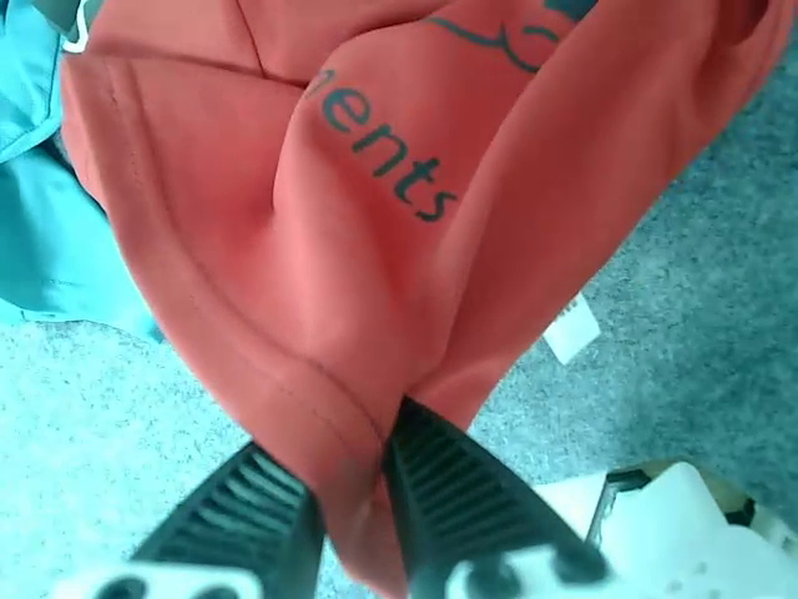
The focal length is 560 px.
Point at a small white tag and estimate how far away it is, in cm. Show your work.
Location: (571, 331)
Edge pixels: (551, 347), (591, 312)
Apparent size = √((591 - 551)² + (347 - 312)²) = 53 px
Physical size ≈ 1.9 cm
Depth = focal length · physical size / apparent size = 560 · 1.9 / 53 = 20.1 cm
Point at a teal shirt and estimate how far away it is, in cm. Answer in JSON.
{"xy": [62, 265], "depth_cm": 22.3}
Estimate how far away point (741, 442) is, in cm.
21.3
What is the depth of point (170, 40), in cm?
15.9
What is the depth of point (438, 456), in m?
0.105
